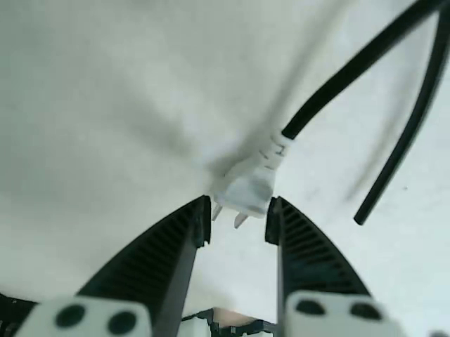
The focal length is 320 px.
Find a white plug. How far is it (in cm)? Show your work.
Location: (244, 191)
Endpoints: (229, 170), (273, 185)
Size in pixels = sqrt((273 - 229)^2 + (185 - 170)^2) = 46 px
Actual size ≈ 1.9 cm
Distance from the camera = focal length * actual size / size in pixels = 320 * 1.9 / 46 = 13.2 cm
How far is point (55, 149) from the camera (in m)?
0.125
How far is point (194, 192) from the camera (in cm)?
14.2
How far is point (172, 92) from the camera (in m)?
0.107
